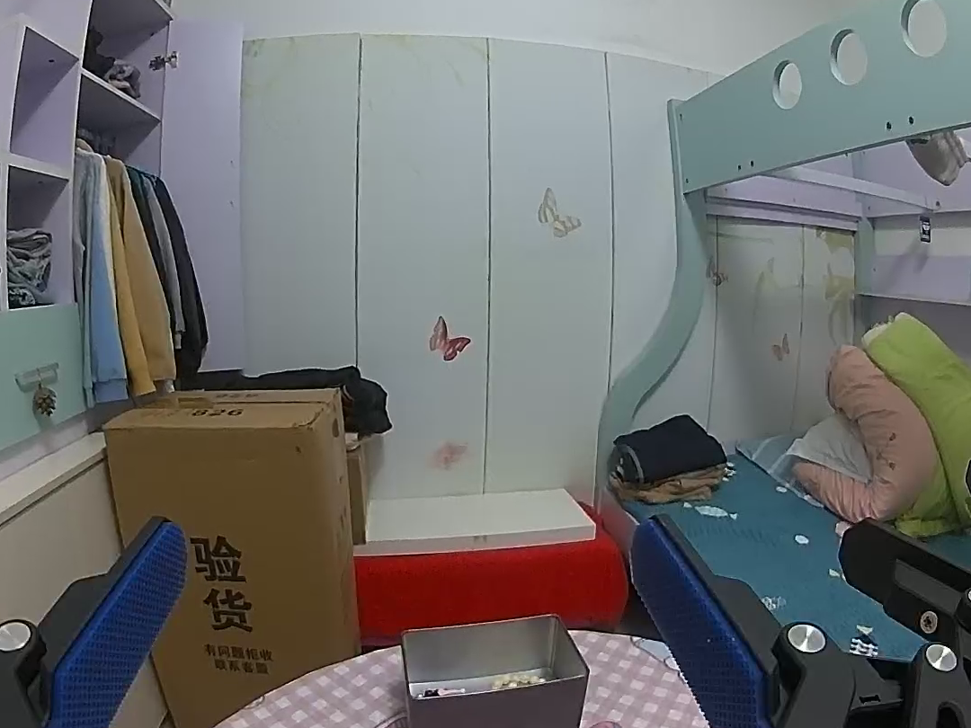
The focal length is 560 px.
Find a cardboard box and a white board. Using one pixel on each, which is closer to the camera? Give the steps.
Cardboard box: at (248, 471), depth: about 97.6 cm
White board: at (423, 244), depth: about 167.3 cm
Depths: 97.6 < 167.3
Closer to the camera: cardboard box
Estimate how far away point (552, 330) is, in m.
1.724
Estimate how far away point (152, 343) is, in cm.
119.7
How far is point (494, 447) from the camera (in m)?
1.776
